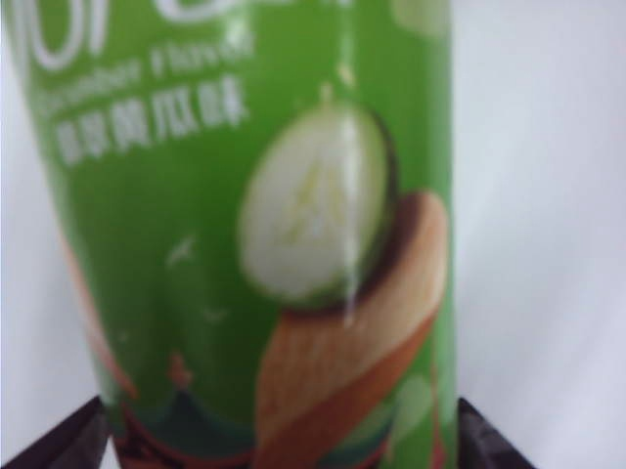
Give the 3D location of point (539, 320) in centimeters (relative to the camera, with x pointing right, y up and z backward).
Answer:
(6.3, -2.5, -13.0)

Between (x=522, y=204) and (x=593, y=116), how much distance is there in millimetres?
28

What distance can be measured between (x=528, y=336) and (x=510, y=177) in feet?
0.158

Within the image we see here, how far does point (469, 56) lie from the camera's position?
11.1cm

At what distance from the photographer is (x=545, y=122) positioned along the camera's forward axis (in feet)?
0.379

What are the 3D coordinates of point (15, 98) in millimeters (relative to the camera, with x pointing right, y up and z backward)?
(-79, 35, -114)

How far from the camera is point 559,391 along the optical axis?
13.6 centimetres

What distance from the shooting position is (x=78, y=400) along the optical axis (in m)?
0.137

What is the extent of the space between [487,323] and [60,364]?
12.8 centimetres

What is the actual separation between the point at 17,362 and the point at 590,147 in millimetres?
175

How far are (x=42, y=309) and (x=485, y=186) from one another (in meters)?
0.131

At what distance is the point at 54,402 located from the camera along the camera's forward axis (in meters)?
0.138

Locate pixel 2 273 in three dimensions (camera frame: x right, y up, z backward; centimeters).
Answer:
(-9.1, -1.1, -12.7)

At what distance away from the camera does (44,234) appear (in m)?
0.124

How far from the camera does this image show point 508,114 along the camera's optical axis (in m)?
0.115

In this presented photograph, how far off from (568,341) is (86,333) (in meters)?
0.139

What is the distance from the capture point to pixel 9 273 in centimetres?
12.7

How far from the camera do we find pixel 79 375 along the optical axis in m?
0.135
